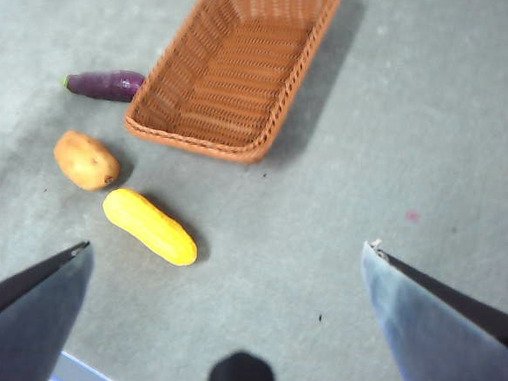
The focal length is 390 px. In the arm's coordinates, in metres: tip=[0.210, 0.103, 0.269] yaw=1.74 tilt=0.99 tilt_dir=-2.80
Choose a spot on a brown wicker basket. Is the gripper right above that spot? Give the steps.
Brown wicker basket: at (217, 95)
Where the gripper would land: (307, 370)
Offset right in the picture ≈ -0.084 m
Offset up in the picture ≈ 0.327 m
Picture right, in the arm's axes = (cos(yaw), sin(yaw)) = (cos(1.74), sin(1.74)) = (-0.168, 0.986)
Picture up, in the arm's axes = (-sin(yaw), cos(yaw)) = (-0.986, -0.168)
Move = offset right × picture right + offset up × picture up = -0.084 × (-0.168, 0.986) + 0.327 × (-0.986, -0.168) = (-0.308, -0.138) m
Target = tip + move = (0.210, 0.103) + (-0.308, -0.138) = (-0.098, -0.035) m
Length of the move = √((-0.308)² + (-0.138)²) = 0.338 m
Lined up (within 0.02 m)? 0.338 ≥ 0.02, so no
